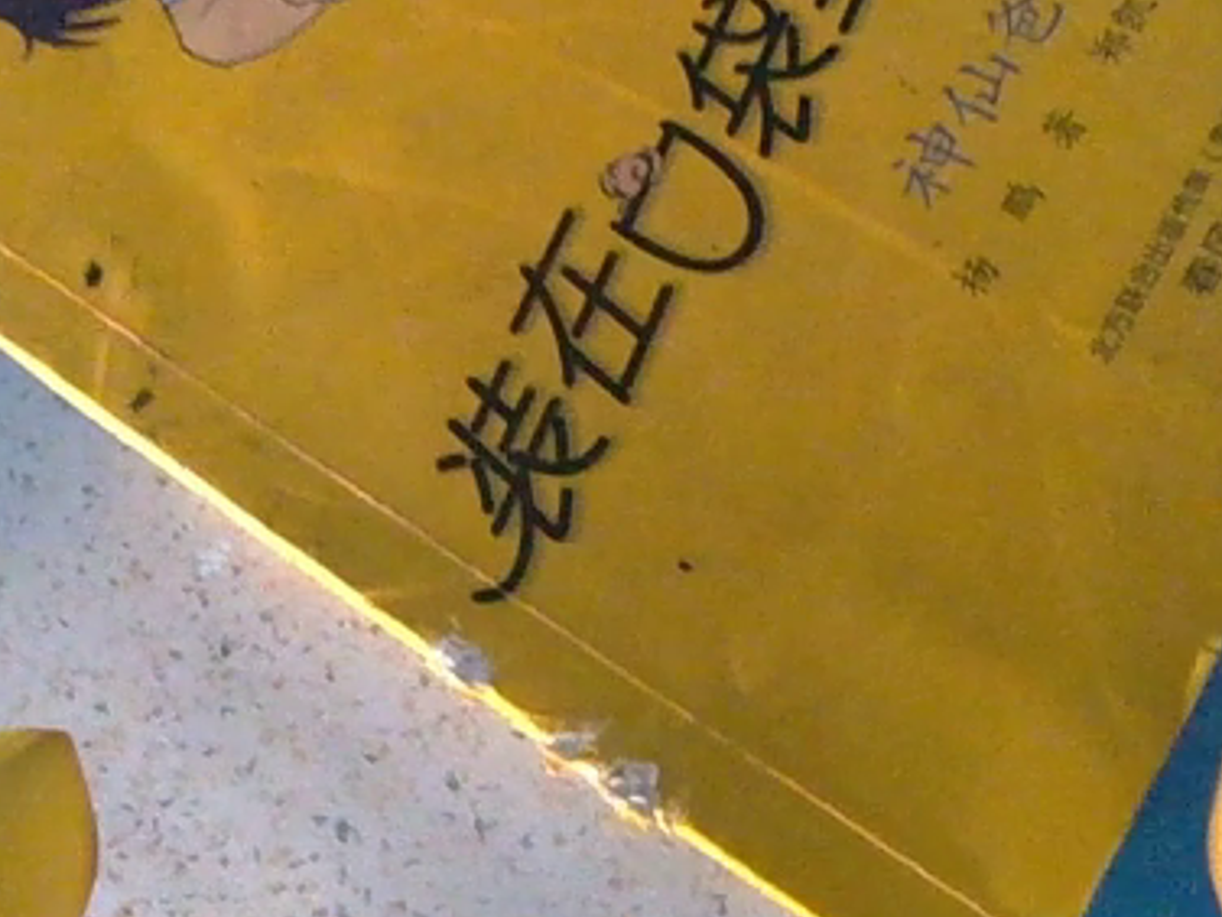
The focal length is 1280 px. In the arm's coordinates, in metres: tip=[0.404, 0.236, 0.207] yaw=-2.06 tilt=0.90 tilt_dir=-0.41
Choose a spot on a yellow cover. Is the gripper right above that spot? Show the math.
Yellow cover: at (801, 291)
Where the gripper would land: (661, 806)
Error right in the image ≈ 0.013 m
Error up in the image ≈ 0.043 m
Image right, in the arm's axes = (cos(yaw), sin(yaw)) = (cos(-2.06), sin(-2.06)) = (-0.470, -0.883)
Image up, in the arm's axes = (-sin(yaw), cos(yaw)) = (0.883, -0.470)
Move = error right * image right + error up * image up = 0.013 * (-0.470, -0.883) + 0.043 * (0.883, -0.470) = (0.032, -0.032) m
Target = tip + move = (0.404, 0.236) + (0.032, -0.032) = (0.436, 0.204) m
Length of the move = sqrt(0.032^2 + (-0.032)^2) = 0.045 m
Lined up (within 0.02 m)? 0.045 >= 0.02, so no
